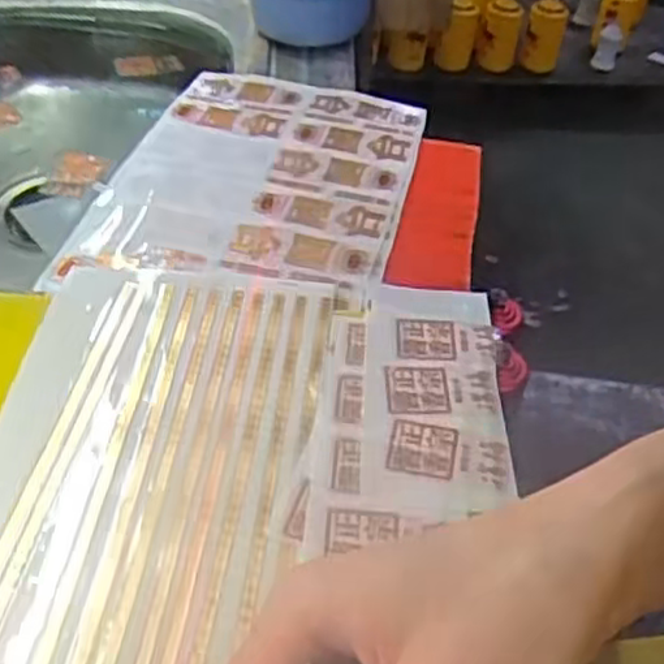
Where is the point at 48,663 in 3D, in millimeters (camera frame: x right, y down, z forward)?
(-110, 128, 346)

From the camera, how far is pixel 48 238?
26.32 inches

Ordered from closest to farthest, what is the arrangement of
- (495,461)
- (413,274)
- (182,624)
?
(182,624) < (495,461) < (413,274)

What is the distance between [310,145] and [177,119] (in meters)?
0.106

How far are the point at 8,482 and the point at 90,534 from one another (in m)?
0.050

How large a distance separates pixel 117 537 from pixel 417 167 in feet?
1.164

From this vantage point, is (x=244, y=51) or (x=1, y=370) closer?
(x=1, y=370)

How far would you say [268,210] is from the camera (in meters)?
0.572

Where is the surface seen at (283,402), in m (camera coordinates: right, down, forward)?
(-0.025, 0.036, 0.448)

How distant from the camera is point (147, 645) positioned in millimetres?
354

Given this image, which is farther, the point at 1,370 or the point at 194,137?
the point at 194,137

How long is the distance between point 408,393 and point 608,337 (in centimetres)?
136.9

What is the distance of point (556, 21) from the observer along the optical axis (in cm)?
239.0

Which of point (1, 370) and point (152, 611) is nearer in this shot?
point (152, 611)

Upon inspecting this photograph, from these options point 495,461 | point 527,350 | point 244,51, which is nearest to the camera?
point 495,461

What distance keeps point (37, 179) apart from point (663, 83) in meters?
2.284

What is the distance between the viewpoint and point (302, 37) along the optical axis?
0.772m

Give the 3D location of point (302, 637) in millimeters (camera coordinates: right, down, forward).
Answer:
(-8, 79, 233)

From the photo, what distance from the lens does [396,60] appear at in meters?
2.185

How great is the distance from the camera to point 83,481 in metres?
0.406

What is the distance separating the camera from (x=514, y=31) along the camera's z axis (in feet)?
7.695

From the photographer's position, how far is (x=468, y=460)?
422 millimetres

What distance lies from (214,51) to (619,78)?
2.050 meters
